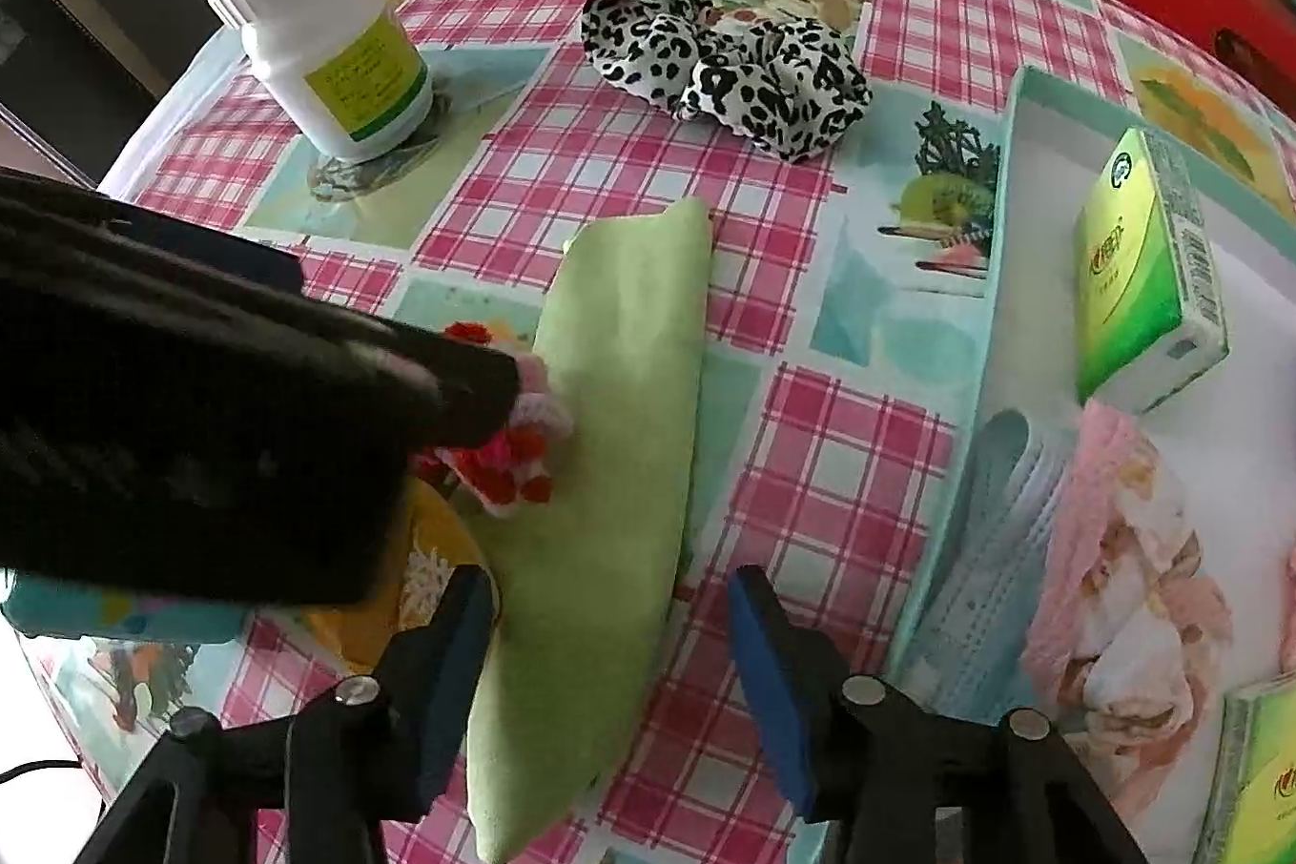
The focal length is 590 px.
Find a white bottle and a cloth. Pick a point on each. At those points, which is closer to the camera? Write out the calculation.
White bottle: at (327, 48), depth ~ 15.2 cm
Cloth: at (586, 565), depth ~ 12.4 cm
Comparison: 12.4 < 15.2
Closer: cloth
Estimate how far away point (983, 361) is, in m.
0.097
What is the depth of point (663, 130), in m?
0.174
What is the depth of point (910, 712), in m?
0.069
